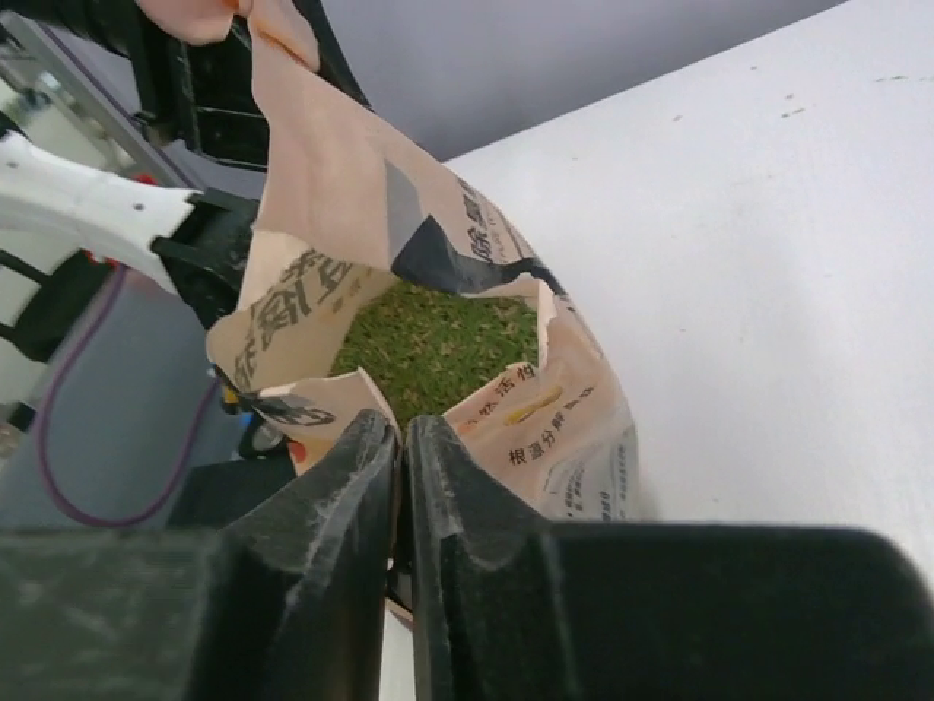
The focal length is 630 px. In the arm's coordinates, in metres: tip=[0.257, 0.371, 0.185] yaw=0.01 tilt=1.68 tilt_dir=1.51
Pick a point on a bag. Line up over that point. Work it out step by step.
Bag: at (369, 219)
Spot straight below the gripper: (624, 673)
Gap right in the image ≈ 0.011 m (as if seen from straight overhead; perspective puts the point's pixel left of the landing spot)
Gap up in the image ≈ 0.036 m
Image right, in the arm's axes = (cos(yaw), sin(yaw)) = (cos(0.01), sin(0.01)) = (1.000, 0.010)
Image up, in the arm's axes = (-sin(yaw), cos(yaw)) = (-0.010, 1.000)
Move = gap right * image right + gap up * image up = 0.011 * (1.000, 0.010) + 0.036 * (-0.010, 1.000) = (0.011, 0.036) m
Goal = tip + move = (0.257, 0.371) + (0.011, 0.036) = (0.268, 0.407) m
Length of the move = sqrt(0.011^2 + 0.036^2) = 0.038 m
Already lined up (within 0.02 m)? 0.038 >= 0.02, so no
